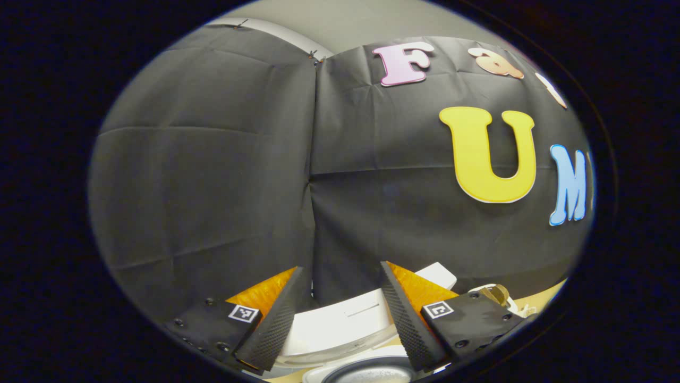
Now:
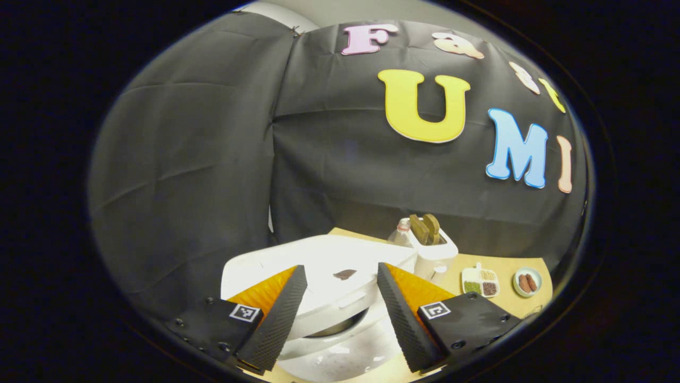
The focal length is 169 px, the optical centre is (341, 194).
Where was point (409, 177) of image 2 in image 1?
[479, 247]
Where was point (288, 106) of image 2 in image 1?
[328, 161]
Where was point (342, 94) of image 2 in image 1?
[396, 146]
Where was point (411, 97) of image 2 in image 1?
[482, 145]
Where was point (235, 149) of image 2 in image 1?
[267, 218]
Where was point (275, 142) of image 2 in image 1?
[315, 209]
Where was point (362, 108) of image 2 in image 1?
[424, 166]
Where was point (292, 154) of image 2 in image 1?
[338, 223]
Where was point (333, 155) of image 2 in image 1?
[391, 227]
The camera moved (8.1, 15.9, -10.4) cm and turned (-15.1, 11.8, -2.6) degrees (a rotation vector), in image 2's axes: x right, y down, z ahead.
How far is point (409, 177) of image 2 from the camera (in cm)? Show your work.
In image 1: (479, 247)
Lens distortion: too large to triangulate
Depth ≈ 59.0 cm
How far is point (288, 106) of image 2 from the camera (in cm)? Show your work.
In image 1: (328, 161)
Lens distortion: too large to triangulate
Depth ≈ 67.5 cm
